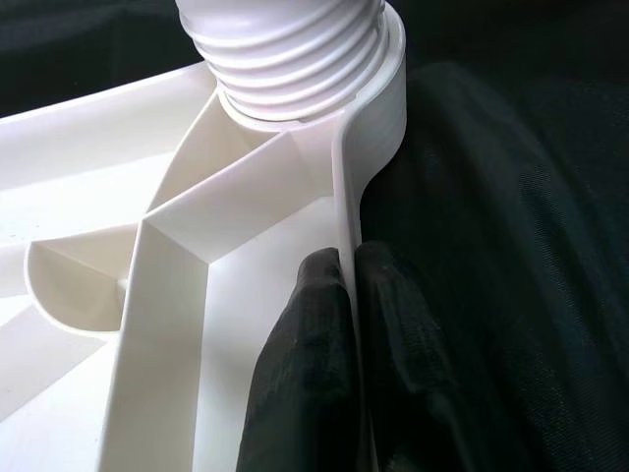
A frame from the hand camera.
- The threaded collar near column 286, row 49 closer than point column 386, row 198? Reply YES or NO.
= YES
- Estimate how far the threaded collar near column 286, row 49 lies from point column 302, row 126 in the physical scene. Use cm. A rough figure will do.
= 2
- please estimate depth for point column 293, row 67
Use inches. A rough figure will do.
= 4
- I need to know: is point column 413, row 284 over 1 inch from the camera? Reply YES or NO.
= YES
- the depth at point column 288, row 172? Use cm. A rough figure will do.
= 13
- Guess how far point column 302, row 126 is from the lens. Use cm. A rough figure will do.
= 11
